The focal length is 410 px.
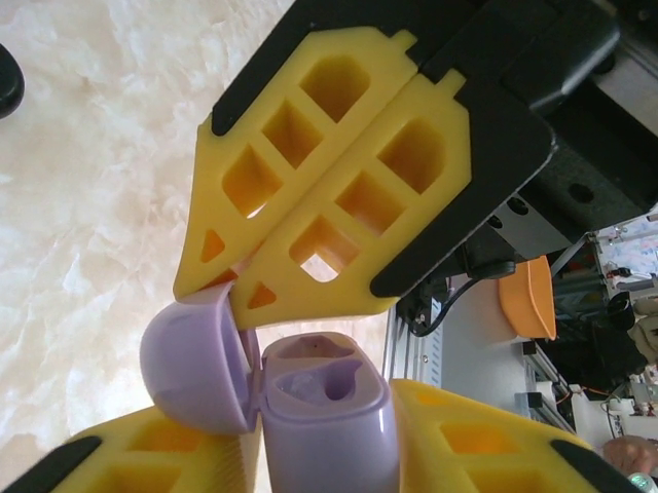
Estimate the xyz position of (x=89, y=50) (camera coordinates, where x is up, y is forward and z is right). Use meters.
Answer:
(0.130, 0.261, -0.151)

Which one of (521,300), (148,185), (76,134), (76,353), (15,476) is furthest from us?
(521,300)

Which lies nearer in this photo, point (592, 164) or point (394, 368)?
point (592, 164)

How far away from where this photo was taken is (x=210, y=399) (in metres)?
0.059

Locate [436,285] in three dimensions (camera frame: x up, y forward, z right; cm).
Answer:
(-4.9, 56.8, 16.1)

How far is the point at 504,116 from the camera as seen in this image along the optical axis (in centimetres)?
6.7

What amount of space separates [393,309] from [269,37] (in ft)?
1.402

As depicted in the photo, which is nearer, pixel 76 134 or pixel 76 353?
pixel 76 353

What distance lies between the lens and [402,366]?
1.503ft

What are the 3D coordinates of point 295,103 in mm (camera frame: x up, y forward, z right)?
(27, 74, -5)

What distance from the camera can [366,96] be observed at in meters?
0.071

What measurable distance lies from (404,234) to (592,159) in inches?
1.98

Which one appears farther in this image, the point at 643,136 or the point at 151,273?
the point at 151,273

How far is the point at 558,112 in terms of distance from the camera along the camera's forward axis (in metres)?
0.088

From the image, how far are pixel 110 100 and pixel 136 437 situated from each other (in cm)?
26.0

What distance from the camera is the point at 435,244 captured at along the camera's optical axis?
69mm

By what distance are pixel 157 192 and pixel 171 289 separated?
0.066m

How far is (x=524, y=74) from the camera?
66 millimetres

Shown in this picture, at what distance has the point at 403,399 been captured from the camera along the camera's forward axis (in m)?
0.077

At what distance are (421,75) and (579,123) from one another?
0.043m

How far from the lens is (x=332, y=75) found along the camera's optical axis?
0.077 m

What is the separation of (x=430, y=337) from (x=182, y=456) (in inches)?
19.97

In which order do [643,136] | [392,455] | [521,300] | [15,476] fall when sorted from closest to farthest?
[392,455]
[643,136]
[15,476]
[521,300]
